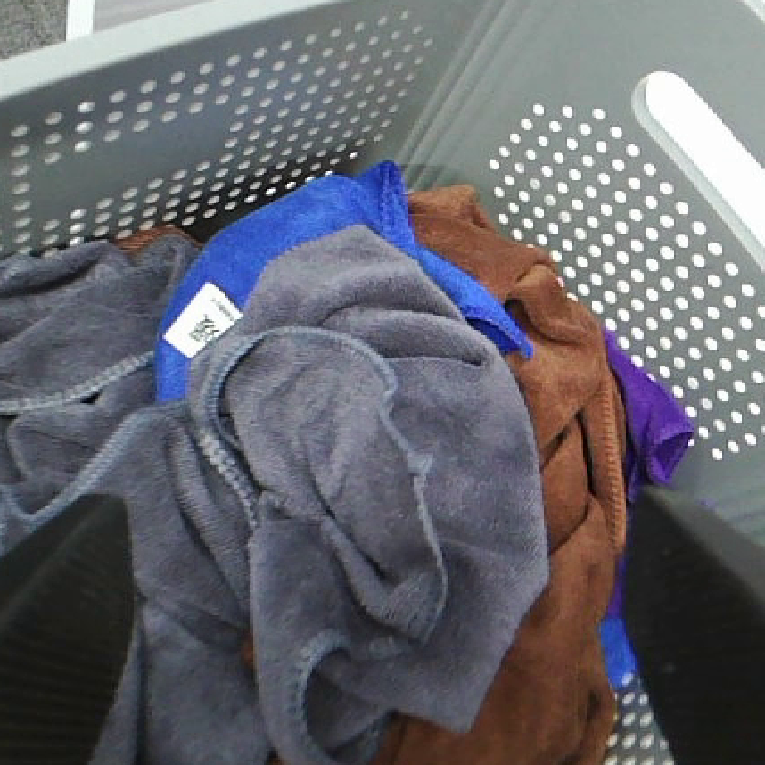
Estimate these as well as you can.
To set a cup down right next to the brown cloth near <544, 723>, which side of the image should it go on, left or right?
right
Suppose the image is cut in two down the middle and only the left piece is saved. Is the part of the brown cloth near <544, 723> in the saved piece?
no
